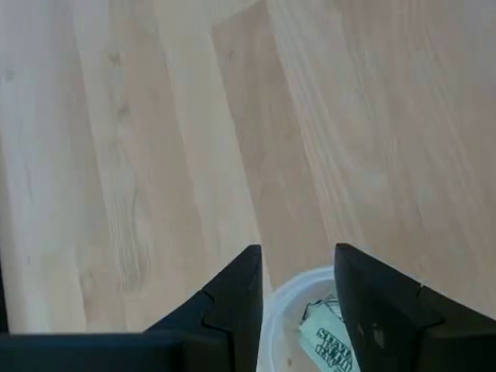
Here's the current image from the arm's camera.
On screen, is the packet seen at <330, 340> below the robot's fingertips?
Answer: Yes.
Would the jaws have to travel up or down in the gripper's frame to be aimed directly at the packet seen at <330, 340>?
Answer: It's down.
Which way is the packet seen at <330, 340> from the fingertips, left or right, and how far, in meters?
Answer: Just about 0.030m right.
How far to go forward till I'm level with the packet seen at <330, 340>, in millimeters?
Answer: Something like 68mm.
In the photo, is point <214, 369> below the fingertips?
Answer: Yes.
